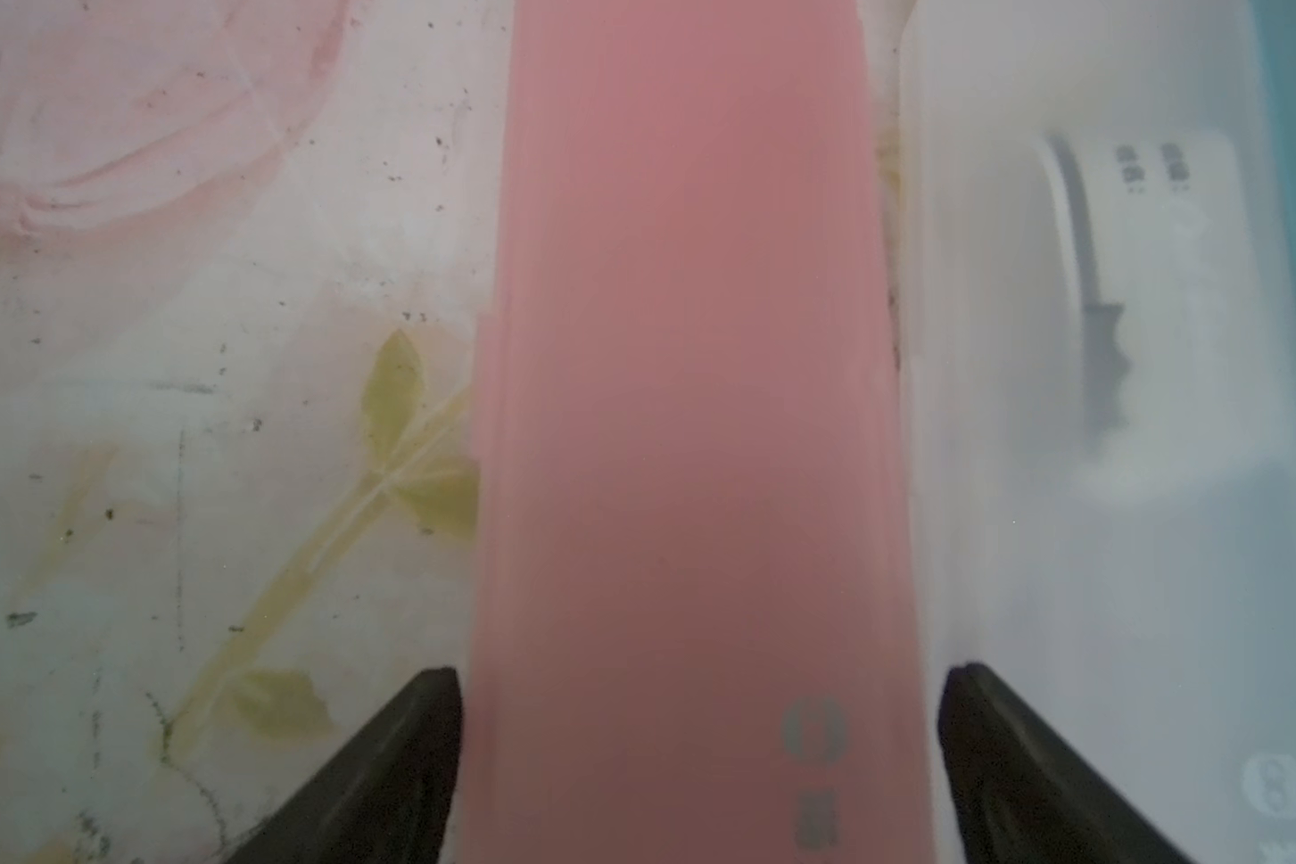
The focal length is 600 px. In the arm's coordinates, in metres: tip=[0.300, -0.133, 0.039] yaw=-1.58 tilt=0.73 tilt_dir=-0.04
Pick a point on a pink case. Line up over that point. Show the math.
Pink case: at (673, 492)
Going straight down, the gripper lands at: (701, 686)
Error right in the image: about -0.005 m
Error up in the image: about 0.031 m
Image right, in the arm's axes = (cos(yaw), sin(yaw)) = (cos(-1.58), sin(-1.58)) = (-0.009, -1.000)
Image up, in the arm's axes = (-sin(yaw), cos(yaw)) = (1.000, -0.009)
Move = error right * image right + error up * image up = -0.005 * (-0.009, -1.000) + 0.031 * (1.000, -0.009) = (0.031, 0.005) m
Goal = tip + move = (0.300, -0.133) + (0.031, 0.005) = (0.331, -0.128) m
Length of the move = sqrt(0.031^2 + 0.005^2) = 0.031 m
Lined up already (within 0.02 m)? 0.031 >= 0.02, so no
